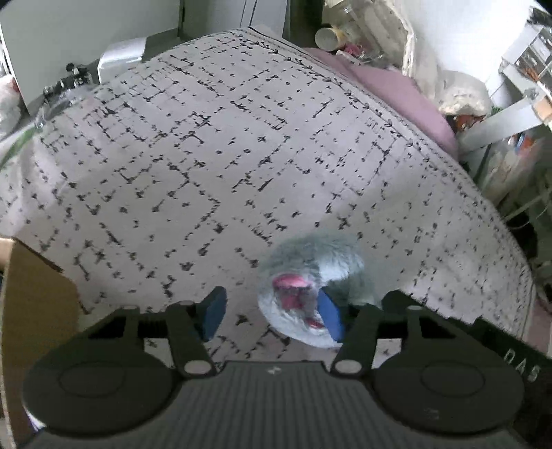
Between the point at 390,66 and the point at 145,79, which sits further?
the point at 390,66

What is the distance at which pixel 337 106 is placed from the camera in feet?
1.01

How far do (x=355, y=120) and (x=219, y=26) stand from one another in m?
1.11

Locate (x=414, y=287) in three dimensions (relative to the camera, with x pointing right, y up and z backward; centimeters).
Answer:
(14.2, -5.7, -22.7)

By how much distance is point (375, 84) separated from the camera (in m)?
0.39

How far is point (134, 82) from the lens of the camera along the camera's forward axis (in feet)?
0.84

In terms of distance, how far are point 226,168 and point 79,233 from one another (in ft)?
0.50

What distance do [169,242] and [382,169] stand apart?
24.6cm

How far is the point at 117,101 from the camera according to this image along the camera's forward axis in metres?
0.24

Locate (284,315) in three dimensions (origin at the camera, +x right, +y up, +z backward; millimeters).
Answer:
(7, -50, -145)

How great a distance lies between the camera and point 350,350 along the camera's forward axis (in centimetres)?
6.6

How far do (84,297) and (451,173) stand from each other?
18.84 inches

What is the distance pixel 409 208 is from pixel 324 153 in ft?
0.39

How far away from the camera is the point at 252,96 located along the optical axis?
283 millimetres

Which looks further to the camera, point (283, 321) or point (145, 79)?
point (145, 79)

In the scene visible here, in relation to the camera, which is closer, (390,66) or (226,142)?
(226,142)

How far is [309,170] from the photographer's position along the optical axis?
259 mm

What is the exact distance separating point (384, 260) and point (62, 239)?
30.5 centimetres

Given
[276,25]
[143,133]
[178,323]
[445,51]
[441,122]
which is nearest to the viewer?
[178,323]

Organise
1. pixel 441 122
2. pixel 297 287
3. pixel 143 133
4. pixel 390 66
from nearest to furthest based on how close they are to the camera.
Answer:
1. pixel 297 287
2. pixel 143 133
3. pixel 441 122
4. pixel 390 66

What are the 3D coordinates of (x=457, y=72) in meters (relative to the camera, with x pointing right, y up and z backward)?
(0.493, 0.422, -0.453)

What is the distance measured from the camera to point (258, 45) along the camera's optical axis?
33.9 cm

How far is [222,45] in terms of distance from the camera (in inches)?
12.66
